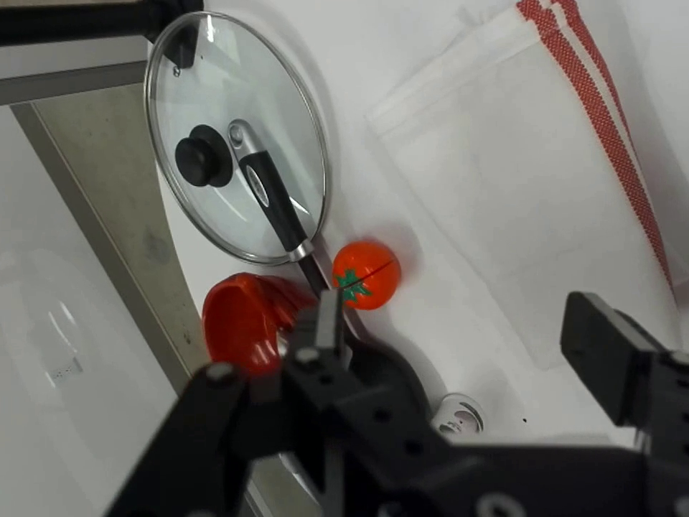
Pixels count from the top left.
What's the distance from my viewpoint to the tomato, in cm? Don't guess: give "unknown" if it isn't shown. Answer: 43.0 cm
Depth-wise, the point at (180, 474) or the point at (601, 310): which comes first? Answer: The point at (180, 474)
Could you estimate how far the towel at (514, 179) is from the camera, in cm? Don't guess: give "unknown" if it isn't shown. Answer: 34.2 cm
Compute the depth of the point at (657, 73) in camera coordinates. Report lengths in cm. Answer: 28.5 cm
